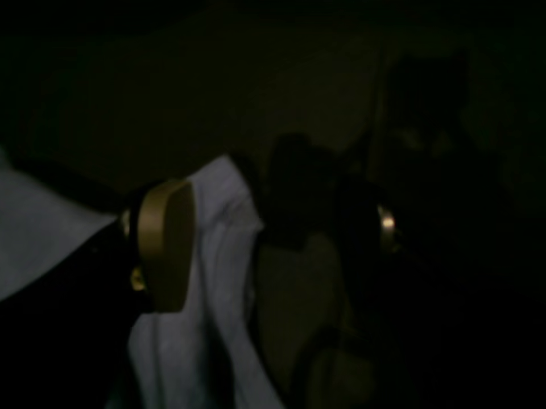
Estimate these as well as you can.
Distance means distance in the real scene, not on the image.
I'm wondering how far point [251, 121] is from point [287, 276]. Tell me briefly.
Answer: As the crow flies, point [287, 276] to point [251, 121] is 11.5 centimetres.
I wonder if point [251, 121] is further away from the camera than point [441, 145]. Answer yes or no.
Answer: yes
What's farther from the viewpoint: point [192, 161] or point [325, 360]? Tell me briefly.
Answer: For point [192, 161] versus point [325, 360], the deeper object is point [192, 161].
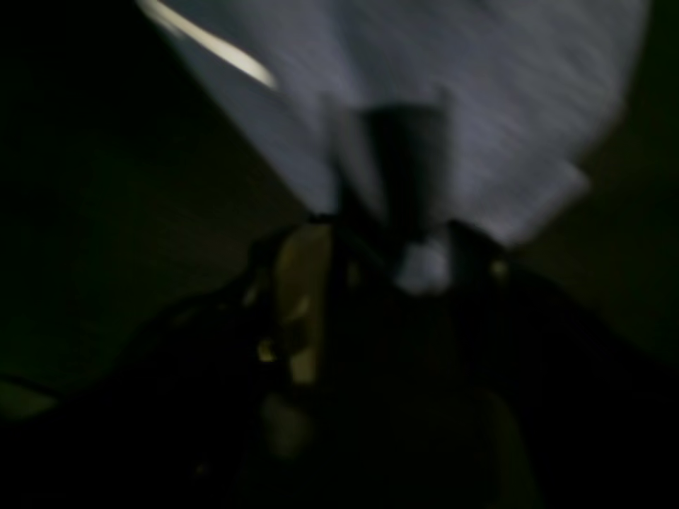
I'm wondering how far point [71, 307] is from point [394, 85]. Tell me briefly.
Answer: As the crow flies, point [394, 85] to point [71, 307] is 16.3 centimetres.
What's farther from the viewpoint: point [530, 69] or point [97, 337]? Tell me briefly.
Answer: For point [530, 69] versus point [97, 337], the deeper object is point [97, 337].
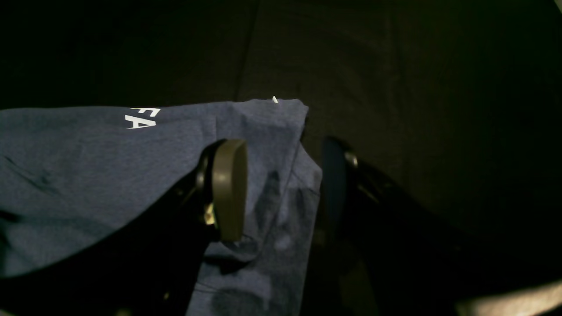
I'm wondering how far point [19, 72] is from point [397, 105]. Tell me briefly.
Answer: As the crow flies, point [397, 105] to point [19, 72] is 48.7 centimetres.
What's farther from the viewpoint: point [70, 24] or point [296, 234]? Tell me briefly.
Answer: For point [70, 24] versus point [296, 234], the deeper object is point [70, 24].
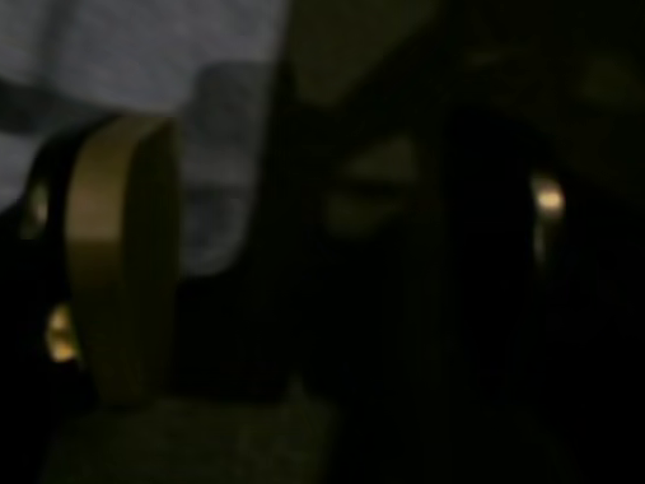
I'm wondering how far point [146, 80] is from point [392, 131]. Tell me briefly.
Answer: As the crow flies, point [392, 131] to point [146, 80] is 5.2 centimetres.
